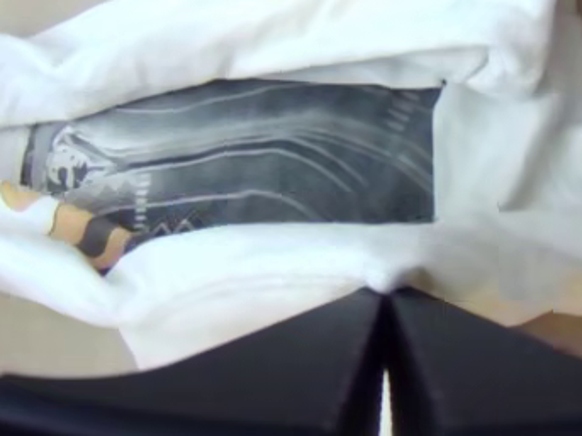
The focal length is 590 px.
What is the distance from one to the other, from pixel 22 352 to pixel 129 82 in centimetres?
23.7

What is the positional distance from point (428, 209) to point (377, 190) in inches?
1.11

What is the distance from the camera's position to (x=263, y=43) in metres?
0.270

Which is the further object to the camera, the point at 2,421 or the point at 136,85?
the point at 136,85

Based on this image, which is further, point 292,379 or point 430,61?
point 430,61

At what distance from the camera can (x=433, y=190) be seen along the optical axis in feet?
0.827

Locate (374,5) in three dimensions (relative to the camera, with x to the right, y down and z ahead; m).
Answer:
(0.034, -0.089, 0.233)

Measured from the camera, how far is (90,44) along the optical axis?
357 mm

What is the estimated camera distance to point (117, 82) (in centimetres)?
34.2

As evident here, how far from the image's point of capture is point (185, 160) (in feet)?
1.131

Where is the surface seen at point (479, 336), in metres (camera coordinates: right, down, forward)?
(0.023, 0.015, 0.070)

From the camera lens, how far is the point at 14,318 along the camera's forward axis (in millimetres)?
436

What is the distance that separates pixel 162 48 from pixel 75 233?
0.117 m

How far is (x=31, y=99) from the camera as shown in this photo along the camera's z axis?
0.416m

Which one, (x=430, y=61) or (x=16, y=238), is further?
(x=16, y=238)

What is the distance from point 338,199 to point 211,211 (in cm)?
8.2

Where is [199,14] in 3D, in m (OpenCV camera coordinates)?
(-0.050, -0.103, 0.286)

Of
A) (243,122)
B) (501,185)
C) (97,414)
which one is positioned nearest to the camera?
(97,414)

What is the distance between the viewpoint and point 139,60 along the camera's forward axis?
321mm

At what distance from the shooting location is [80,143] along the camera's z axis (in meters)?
0.410

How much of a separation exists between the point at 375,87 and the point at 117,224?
19.3 centimetres

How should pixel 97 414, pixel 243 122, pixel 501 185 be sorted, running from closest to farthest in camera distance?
pixel 97 414 → pixel 501 185 → pixel 243 122

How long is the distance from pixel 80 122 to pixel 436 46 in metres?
0.295
